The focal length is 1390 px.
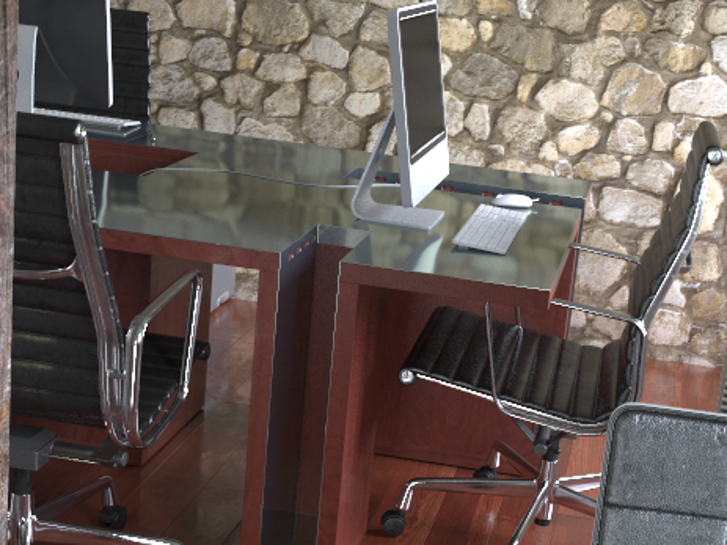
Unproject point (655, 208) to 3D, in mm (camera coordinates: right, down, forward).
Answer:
(1000, -221, 4699)

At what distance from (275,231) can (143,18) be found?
1729 millimetres

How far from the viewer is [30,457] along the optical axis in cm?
274

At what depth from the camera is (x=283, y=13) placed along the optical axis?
4.83 metres

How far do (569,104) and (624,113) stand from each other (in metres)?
0.19

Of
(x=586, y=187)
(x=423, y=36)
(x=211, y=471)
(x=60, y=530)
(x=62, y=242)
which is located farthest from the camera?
(x=586, y=187)

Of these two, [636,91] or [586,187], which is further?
[636,91]

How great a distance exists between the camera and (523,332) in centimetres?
338

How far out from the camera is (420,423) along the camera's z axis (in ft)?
12.1

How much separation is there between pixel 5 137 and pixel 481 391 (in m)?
1.25

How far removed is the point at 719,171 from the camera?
4.62 m

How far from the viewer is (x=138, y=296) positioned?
3441 mm

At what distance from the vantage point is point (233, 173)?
140 inches

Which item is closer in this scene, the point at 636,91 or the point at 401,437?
the point at 401,437

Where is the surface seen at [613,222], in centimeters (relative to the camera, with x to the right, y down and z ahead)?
(86, -17, 475)

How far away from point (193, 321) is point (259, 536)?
19.2 inches

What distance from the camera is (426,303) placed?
362 cm

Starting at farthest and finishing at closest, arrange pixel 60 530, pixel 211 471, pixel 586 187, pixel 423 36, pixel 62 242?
pixel 586 187 > pixel 211 471 > pixel 423 36 > pixel 60 530 > pixel 62 242

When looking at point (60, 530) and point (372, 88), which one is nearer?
point (60, 530)

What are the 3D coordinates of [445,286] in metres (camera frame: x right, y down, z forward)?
(0.16, 0.03, 2.73)

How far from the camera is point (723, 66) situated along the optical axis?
14.9ft

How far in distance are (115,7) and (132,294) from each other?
1.83 metres

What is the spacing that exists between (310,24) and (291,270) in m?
2.10
